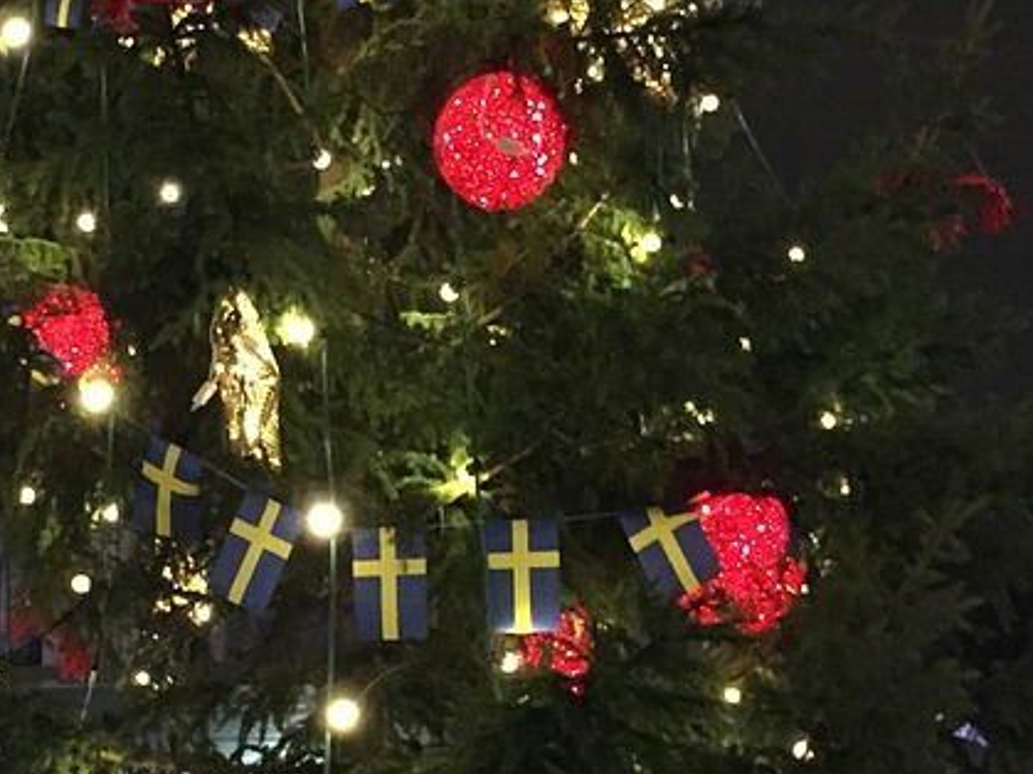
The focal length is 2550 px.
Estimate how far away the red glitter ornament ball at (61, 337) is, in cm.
818.8
